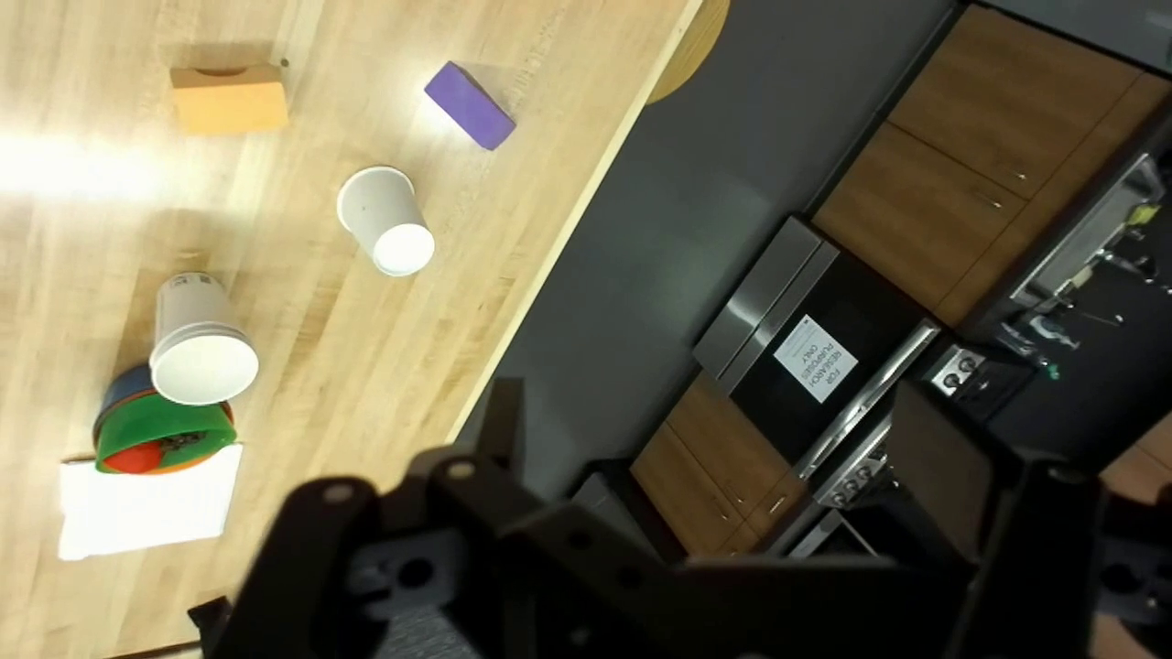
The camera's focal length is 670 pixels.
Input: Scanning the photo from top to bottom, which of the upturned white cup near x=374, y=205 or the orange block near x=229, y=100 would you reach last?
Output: the upturned white cup
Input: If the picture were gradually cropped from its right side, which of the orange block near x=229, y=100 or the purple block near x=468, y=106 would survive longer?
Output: the orange block
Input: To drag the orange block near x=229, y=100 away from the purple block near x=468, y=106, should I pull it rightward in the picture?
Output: no
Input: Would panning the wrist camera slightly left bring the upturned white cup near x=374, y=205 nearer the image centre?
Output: yes
